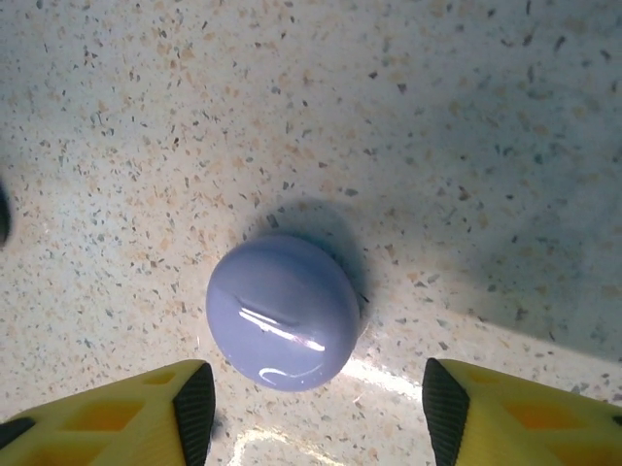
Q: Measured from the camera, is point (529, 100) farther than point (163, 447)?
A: yes
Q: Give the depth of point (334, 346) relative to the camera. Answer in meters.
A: 0.105 meters
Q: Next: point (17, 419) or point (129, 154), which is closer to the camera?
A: point (17, 419)
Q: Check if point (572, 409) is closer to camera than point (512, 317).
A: yes
